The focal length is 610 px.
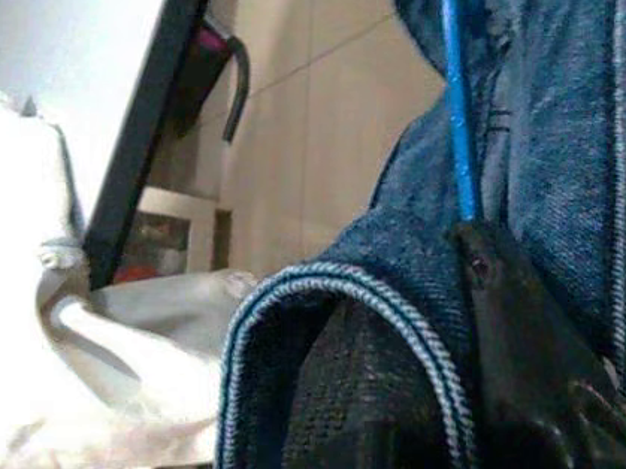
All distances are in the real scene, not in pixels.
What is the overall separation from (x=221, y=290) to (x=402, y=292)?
0.30 meters

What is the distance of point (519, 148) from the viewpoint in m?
0.11

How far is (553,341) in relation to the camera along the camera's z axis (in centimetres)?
6.3

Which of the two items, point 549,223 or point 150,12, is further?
point 150,12

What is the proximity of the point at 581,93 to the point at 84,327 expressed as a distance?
240mm

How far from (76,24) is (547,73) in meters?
0.38

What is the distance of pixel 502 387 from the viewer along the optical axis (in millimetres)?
61

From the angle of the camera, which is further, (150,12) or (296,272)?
(150,12)

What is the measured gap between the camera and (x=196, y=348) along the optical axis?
0.31 metres

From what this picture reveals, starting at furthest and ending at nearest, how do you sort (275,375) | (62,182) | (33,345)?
1. (62,182)
2. (33,345)
3. (275,375)

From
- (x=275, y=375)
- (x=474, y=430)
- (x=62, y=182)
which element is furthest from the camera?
(x=62, y=182)

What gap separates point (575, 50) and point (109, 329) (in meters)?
0.24

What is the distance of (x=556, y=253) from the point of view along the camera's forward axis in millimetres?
89

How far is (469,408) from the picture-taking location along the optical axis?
64mm

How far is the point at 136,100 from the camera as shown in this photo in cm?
30.8

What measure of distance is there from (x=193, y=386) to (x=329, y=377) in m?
0.23

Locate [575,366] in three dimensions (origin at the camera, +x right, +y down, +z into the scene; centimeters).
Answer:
(2.8, 1.4, 6.1)

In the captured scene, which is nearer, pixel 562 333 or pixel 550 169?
pixel 562 333

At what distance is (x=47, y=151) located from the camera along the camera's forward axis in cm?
37.7

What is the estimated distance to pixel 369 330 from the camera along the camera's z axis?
0.07 metres

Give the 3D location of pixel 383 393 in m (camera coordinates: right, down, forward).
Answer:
(0.007, 0.016, 0.061)

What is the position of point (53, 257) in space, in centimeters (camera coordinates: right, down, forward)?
(-12.1, 1.1, 29.9)

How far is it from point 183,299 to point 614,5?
0.917 ft
